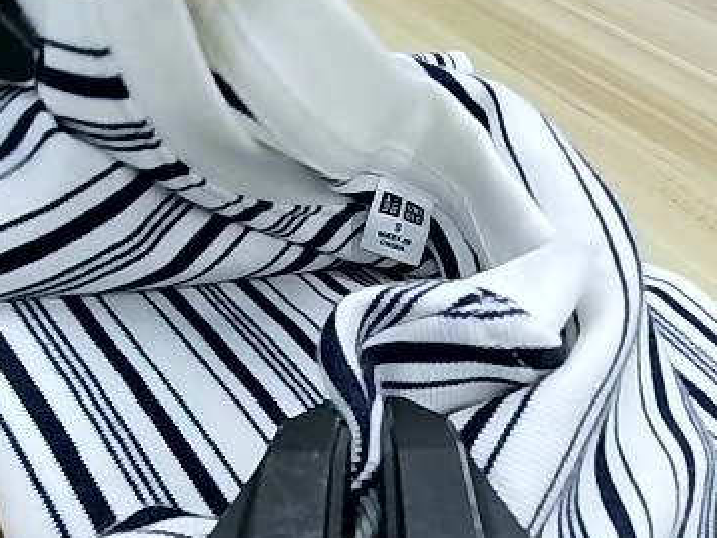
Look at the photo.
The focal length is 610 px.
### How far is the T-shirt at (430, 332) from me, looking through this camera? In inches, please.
4 inches

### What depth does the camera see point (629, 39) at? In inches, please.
16 inches

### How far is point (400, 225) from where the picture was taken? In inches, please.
6 inches

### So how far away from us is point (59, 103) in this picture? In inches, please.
5 inches

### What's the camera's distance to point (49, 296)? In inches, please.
6 inches

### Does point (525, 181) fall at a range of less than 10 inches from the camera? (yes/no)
yes

